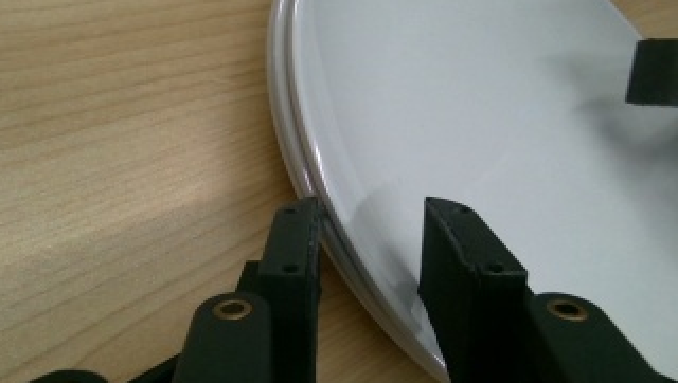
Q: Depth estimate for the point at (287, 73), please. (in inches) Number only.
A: 4.4
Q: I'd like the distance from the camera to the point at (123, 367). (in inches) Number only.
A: 3.8
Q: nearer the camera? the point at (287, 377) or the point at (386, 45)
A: point at (287, 377)
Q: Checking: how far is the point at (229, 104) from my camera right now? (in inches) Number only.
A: 5.3
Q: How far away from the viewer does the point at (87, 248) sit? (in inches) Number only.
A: 4.1
